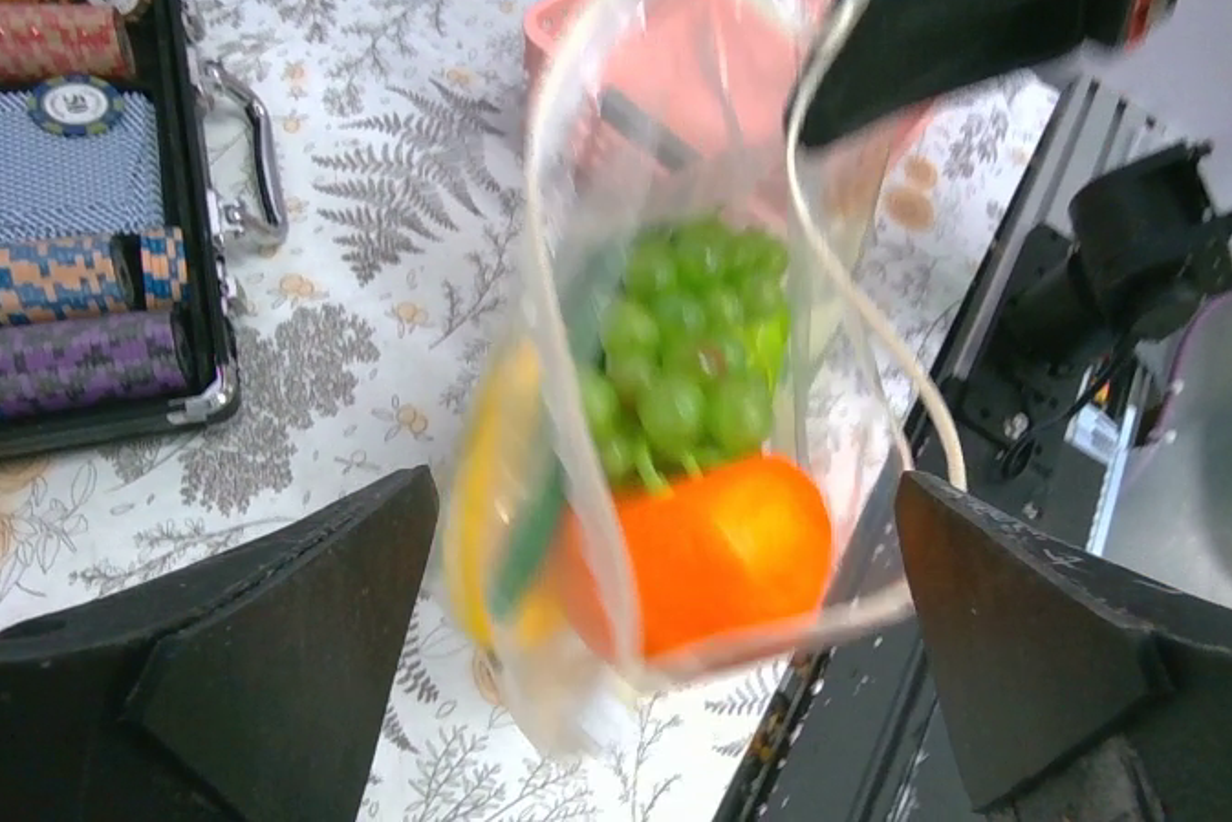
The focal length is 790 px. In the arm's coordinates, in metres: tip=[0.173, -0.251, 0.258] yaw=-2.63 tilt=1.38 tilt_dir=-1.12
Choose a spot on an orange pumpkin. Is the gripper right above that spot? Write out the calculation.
Orange pumpkin: pixel (725, 539)
Where the gripper would land: (524, 681)
Error right in the image ≈ 0.028 m
Error up in the image ≈ 0.007 m
Image right, in the arm's axes = (cos(yaw), sin(yaw)) = (cos(-2.63), sin(-2.63)) = (-0.872, -0.490)
Image up, in the arm's axes = (-sin(yaw), cos(yaw)) = (0.490, -0.872)
Move = error right × image right + error up × image up = 0.028 × (-0.872, -0.490) + 0.007 × (0.490, -0.872) = (-0.021, -0.020) m
New position = tip + move = (0.173, -0.251) + (-0.021, -0.020) = (0.152, -0.271) m
Distance to move = √((-0.021)² + (-0.020)²) = 0.029 m
Lined up (within 0.02 m)? 0.029 ≥ 0.02, so no
